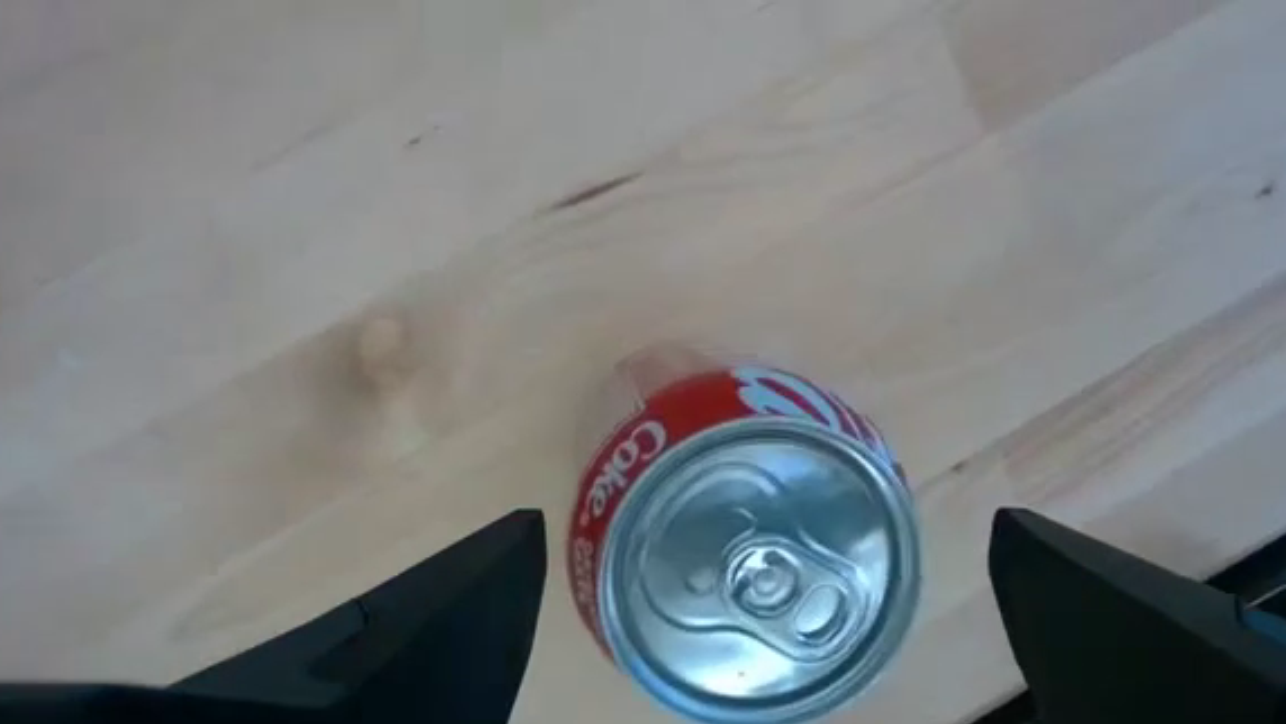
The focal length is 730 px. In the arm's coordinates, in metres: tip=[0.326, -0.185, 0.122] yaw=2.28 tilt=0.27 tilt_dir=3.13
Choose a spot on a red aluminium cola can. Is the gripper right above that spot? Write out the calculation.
Red aluminium cola can: at (747, 574)
Where the gripper would land: (726, 500)
Error right in the picture ≈ 0.005 m
Error up in the picture ≈ -0.015 m
Picture right, in the arm's axes = (cos(yaw), sin(yaw)) = (cos(2.28), sin(2.28)) = (-0.651, 0.759)
Picture up, in the arm's axes = (-sin(yaw), cos(yaw)) = (-0.759, -0.651)
Move = error right * picture right + error up * picture up = 0.005 * (-0.651, 0.759) + (-0.015) * (-0.759, -0.651) = (0.008, 0.014) m
Target = tip + move = (0.326, -0.185) + (0.008, 0.014) = (0.334, -0.171) m
Distance to move = sqrt(0.008^2 + 0.014^2) = 0.016 m
Lined up (within 0.02 m)? 0.016 < 0.02, so yes
